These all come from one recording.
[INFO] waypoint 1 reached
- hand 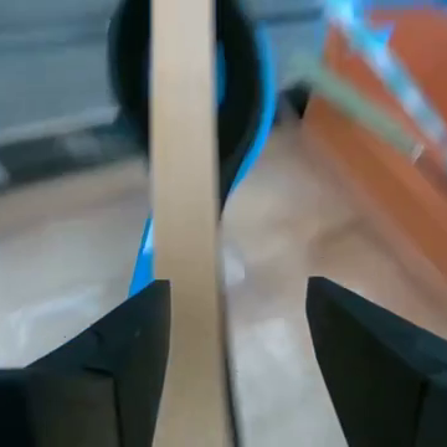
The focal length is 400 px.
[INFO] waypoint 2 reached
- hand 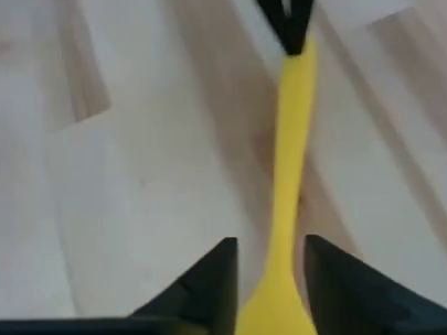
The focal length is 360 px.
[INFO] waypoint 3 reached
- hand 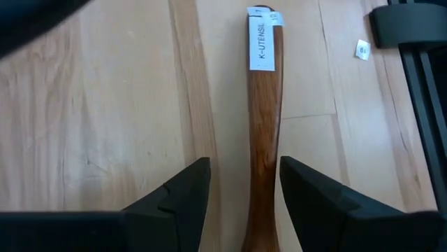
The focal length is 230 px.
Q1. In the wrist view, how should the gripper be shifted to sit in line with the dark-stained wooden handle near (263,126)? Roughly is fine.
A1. 0.01 metres right, 0.02 metres up

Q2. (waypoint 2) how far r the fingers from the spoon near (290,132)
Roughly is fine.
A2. ~0.09 metres

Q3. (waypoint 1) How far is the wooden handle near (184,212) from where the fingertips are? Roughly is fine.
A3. ~0.03 metres

